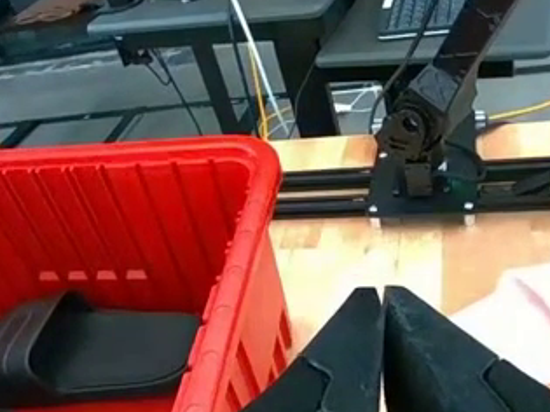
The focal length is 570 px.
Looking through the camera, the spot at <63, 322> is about 22 in away.
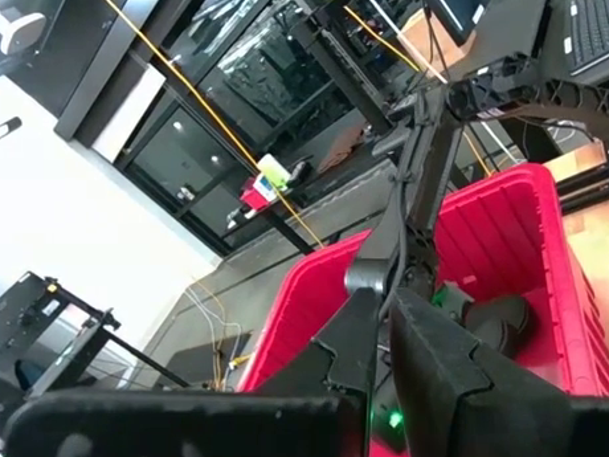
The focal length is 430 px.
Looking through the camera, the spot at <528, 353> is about 21 in away.
